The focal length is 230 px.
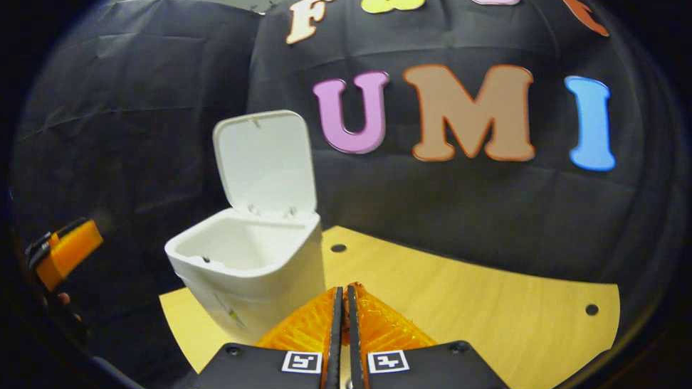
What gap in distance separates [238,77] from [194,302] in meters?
1.15

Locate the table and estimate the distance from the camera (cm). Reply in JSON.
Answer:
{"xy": [478, 313], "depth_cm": 37.0}

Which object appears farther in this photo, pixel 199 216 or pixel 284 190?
pixel 199 216

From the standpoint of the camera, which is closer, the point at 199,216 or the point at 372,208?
the point at 372,208

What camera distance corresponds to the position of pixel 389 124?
65.0 cm

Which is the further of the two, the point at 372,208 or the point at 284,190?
the point at 372,208

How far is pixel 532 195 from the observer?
444 millimetres

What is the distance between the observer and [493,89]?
44.6cm

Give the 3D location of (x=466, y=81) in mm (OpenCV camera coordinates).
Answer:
(311, -338, 483)

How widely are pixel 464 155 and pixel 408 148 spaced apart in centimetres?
16.2

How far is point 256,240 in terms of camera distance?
38.2 cm

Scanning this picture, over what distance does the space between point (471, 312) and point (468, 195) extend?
334 millimetres

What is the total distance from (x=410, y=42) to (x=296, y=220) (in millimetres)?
651

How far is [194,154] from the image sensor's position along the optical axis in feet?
2.96

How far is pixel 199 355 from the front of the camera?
274 mm

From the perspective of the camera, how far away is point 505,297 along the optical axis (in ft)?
1.30

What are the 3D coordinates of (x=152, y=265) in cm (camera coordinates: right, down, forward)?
(-111.3, 43.9, 92.9)

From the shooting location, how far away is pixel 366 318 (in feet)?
0.32

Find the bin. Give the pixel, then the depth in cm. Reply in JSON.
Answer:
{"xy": [258, 279], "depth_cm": 18.7}
